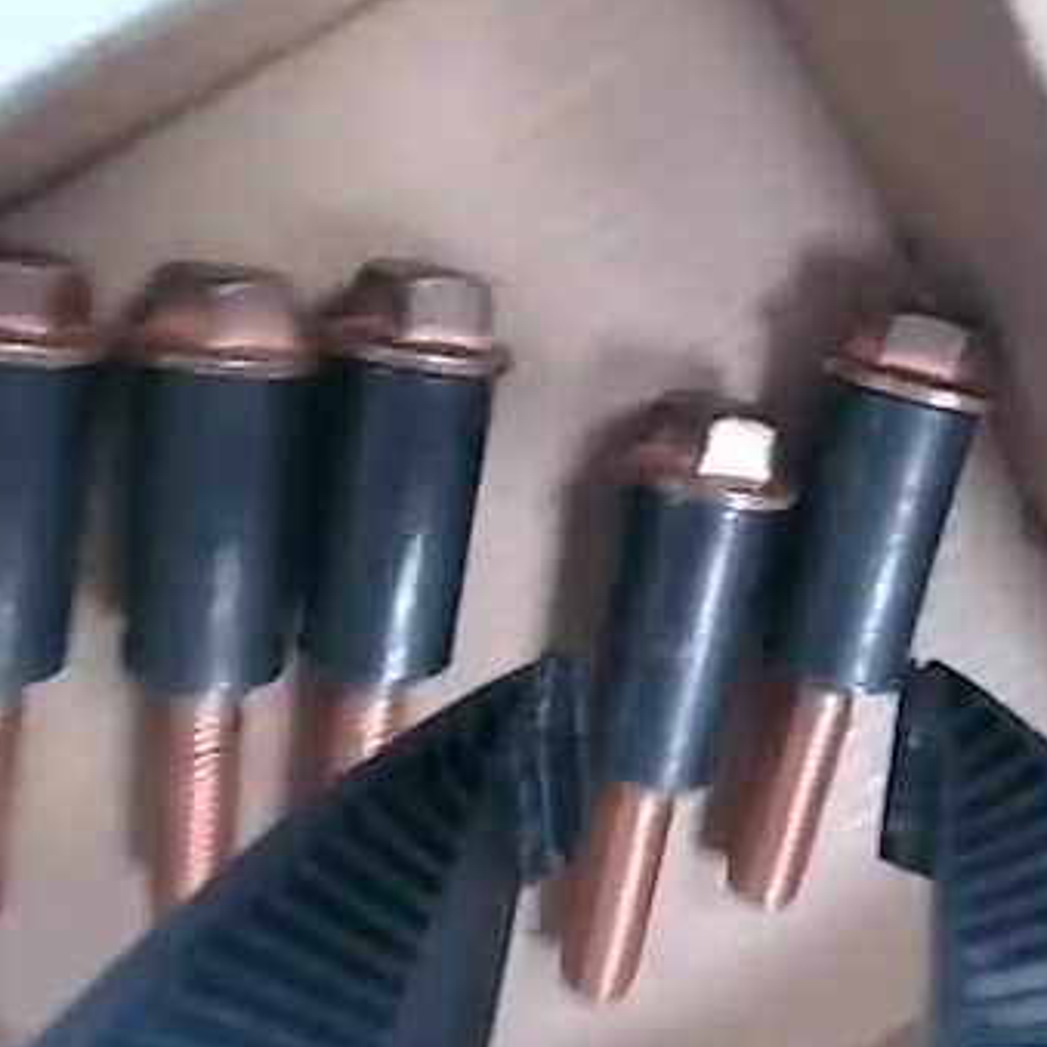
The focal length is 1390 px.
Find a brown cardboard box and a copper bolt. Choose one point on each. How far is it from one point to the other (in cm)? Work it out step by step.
Brown cardboard box: pixel (696, 54), depth ≈ 15.6 cm
Copper bolt: pixel (616, 878), depth ≈ 16.7 cm
Offset across the image ≈ 9.6 cm
Depth offset = 16.7 - 15.6 = 1.1 cm
Straight-line distance = √(offset across the image² + depth offset²) = √(9.6² + 1.1²) = 9.7 cm
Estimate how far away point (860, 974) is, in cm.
18.7
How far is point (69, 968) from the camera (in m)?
0.166
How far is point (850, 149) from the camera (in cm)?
16.2
